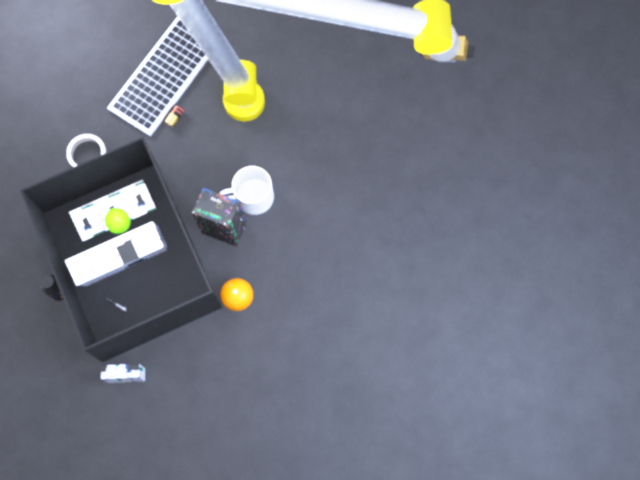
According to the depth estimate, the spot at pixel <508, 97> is 2.43 metres from the camera.
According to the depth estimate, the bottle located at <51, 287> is 2.23 metres from the camera.
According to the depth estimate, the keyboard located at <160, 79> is 2.44 metres from the camera.
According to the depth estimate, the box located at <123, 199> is 2.29 metres from the camera.
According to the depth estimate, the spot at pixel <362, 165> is 2.39 metres from the camera.
